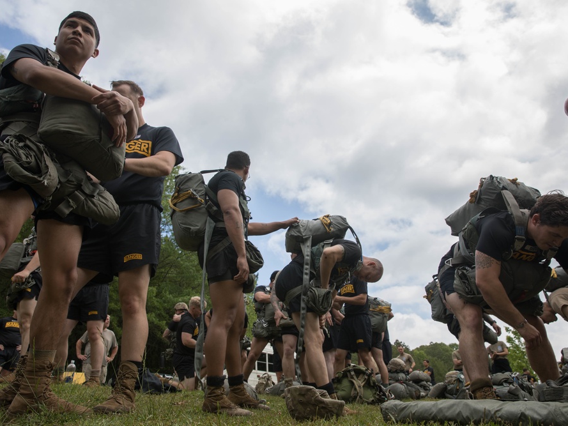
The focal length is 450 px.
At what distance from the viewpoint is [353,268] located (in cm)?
506

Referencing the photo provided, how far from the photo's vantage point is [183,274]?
25387 mm

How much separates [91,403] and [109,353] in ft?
34.6

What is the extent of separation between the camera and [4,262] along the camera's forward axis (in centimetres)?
550

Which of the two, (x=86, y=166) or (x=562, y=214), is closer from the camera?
(x=86, y=166)

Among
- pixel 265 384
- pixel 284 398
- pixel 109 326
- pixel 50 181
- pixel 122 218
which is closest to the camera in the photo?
pixel 50 181

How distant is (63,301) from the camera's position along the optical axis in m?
2.75

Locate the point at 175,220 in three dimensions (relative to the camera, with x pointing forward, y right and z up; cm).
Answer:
(425, -104, -7)

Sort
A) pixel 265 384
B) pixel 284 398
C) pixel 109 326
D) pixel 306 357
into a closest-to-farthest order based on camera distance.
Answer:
pixel 306 357, pixel 284 398, pixel 265 384, pixel 109 326

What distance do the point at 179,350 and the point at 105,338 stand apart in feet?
4.93

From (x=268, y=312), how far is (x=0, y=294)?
1475 centimetres

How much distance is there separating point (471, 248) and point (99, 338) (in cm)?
575

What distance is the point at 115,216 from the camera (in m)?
2.92

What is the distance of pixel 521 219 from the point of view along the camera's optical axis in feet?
12.4

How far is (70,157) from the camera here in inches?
107

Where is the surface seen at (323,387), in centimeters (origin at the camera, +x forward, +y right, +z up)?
(428, 38, -168)

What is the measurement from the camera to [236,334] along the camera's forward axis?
13.9 ft

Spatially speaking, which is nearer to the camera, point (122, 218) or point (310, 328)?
point (122, 218)

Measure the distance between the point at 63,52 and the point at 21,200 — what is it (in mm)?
1172

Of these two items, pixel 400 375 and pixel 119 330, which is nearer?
pixel 400 375

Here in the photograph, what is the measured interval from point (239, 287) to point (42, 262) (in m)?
1.73

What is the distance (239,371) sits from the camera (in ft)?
14.0

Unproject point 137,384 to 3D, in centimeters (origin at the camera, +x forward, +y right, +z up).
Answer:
(648, -213, -250)
